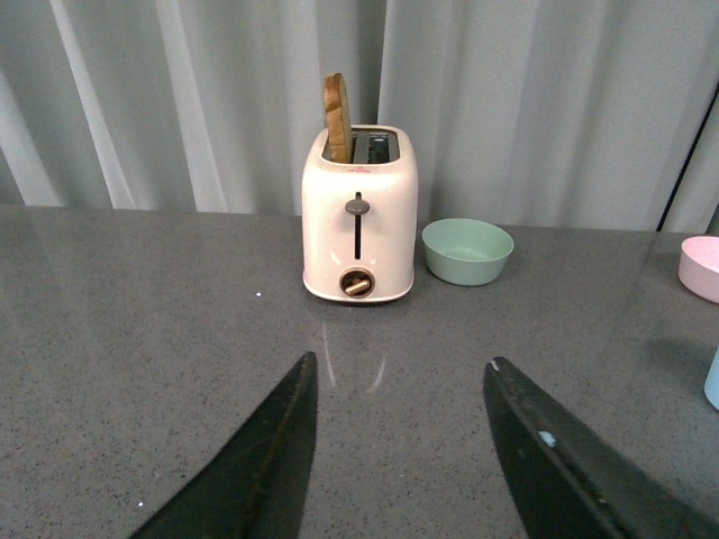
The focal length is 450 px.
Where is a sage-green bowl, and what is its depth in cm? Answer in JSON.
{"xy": [461, 244], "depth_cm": 65.4}
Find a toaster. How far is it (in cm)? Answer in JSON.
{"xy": [357, 202], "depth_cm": 43.8}
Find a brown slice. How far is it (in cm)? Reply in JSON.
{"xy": [335, 92], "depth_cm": 48.3}
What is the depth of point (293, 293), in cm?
56.1
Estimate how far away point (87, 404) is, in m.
0.40
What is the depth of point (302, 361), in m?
0.10
